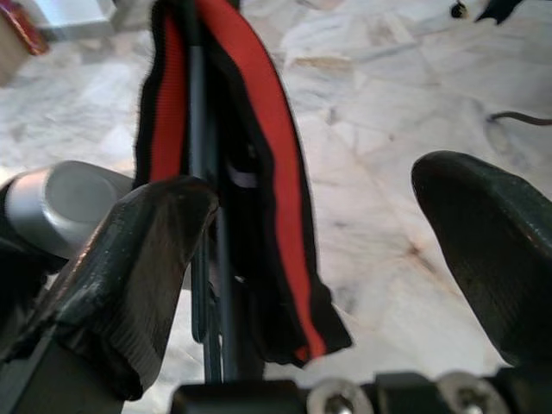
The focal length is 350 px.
- Does the spot at pixel (531, 278) appear deeper in the image than the spot at pixel (54, 240)?
= no
- Which one is closer to the lens, the spot at pixel (64, 222) or the spot at pixel (520, 264), in this image?
= spot at pixel (520, 264)
- What's the depth of the spot at pixel (498, 209) in this frame? Give it in centimetres. Just the number.
= 6.7
- How far is the spot at pixel (498, 209) away from the spot at pixel (494, 294)? Give it in centimetres. Just the number.
= 1.8
- I need to know: is the spot at pixel (531, 337) over 10 centimetres from the camera?
= no
- Tell me how far into the scene the spot at pixel (494, 294) sits, measured from the camera. Give it in centimetres. Just the number.
= 7.0
